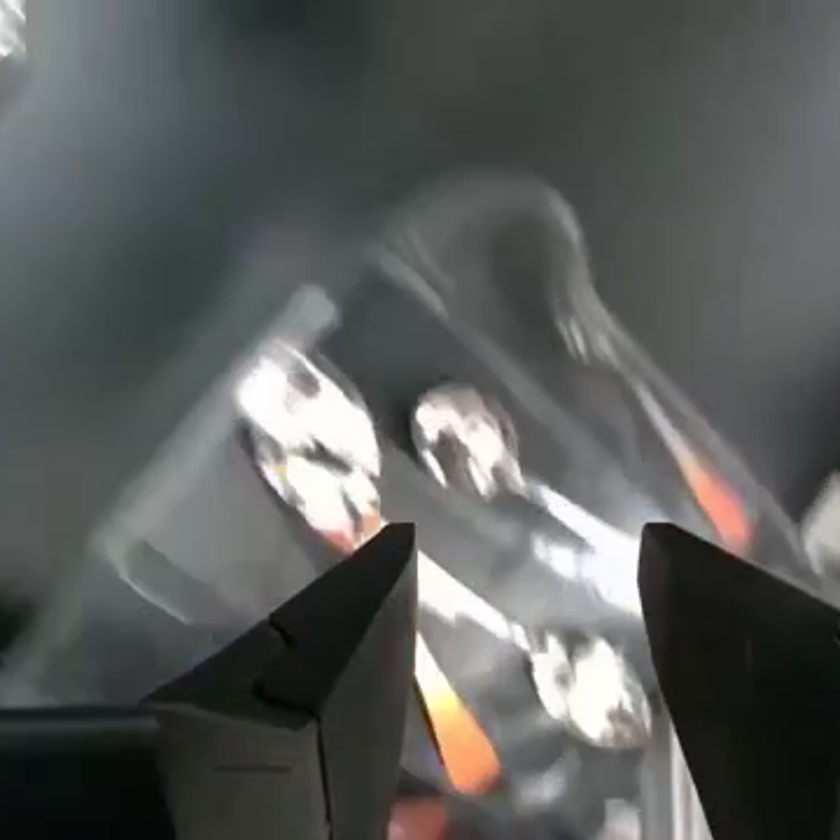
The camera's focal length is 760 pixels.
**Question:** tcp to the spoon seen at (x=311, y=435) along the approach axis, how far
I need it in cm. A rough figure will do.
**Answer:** around 15 cm

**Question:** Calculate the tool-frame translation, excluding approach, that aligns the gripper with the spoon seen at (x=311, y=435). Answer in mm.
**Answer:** 64 mm left; 39 mm down

